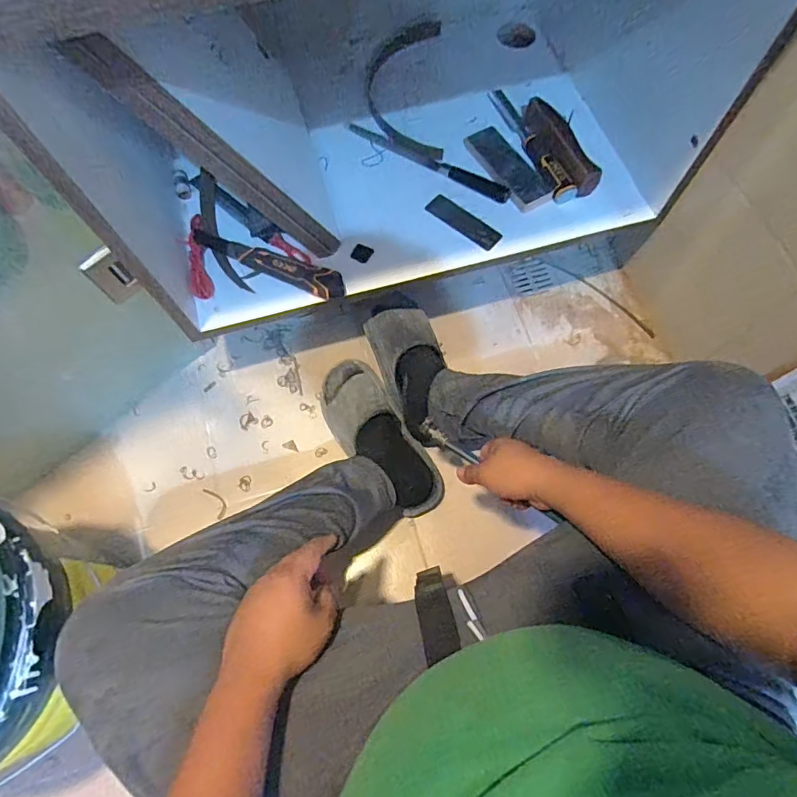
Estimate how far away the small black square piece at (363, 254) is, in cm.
77.4
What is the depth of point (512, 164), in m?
0.81
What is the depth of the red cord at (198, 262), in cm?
76.5
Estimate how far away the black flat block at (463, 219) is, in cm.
79.6
